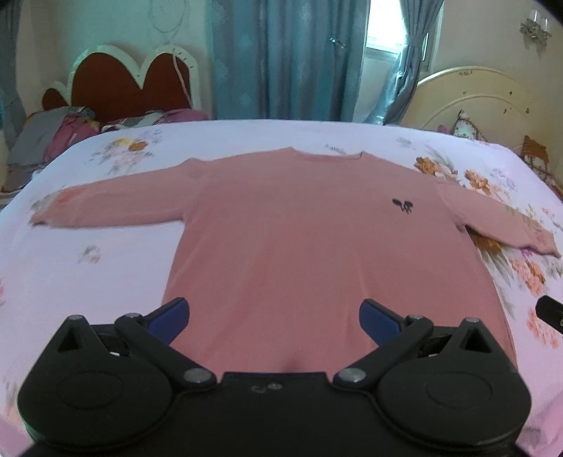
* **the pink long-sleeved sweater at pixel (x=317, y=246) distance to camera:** 35.2 centimeters.
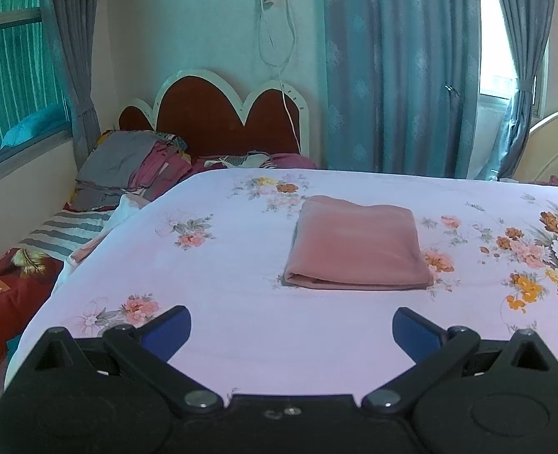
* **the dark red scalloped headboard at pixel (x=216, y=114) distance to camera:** 182.0 centimeters.
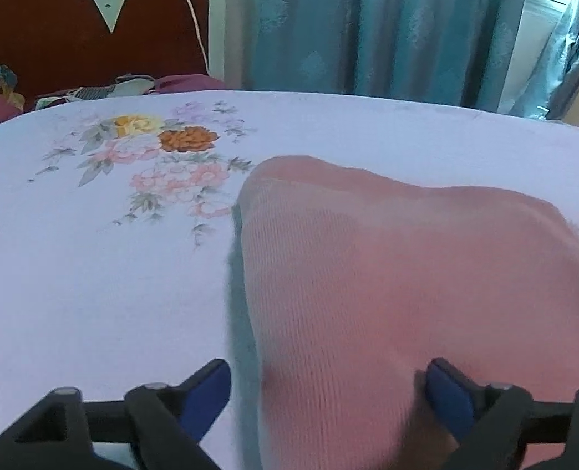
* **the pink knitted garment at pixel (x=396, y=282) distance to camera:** 18.9 centimeters.
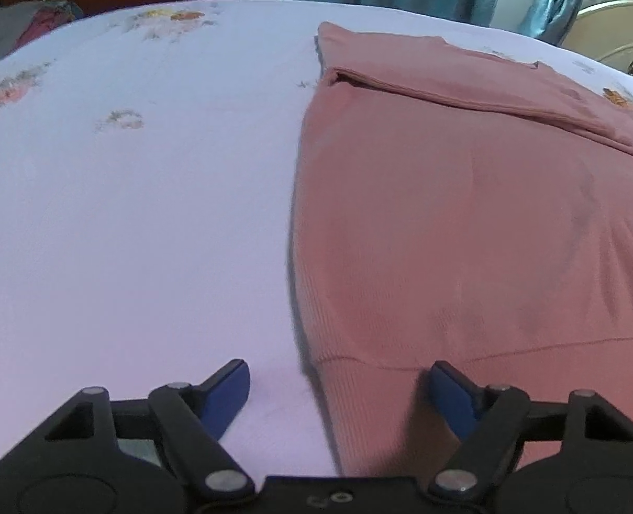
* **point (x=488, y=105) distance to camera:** 33.9 centimeters.
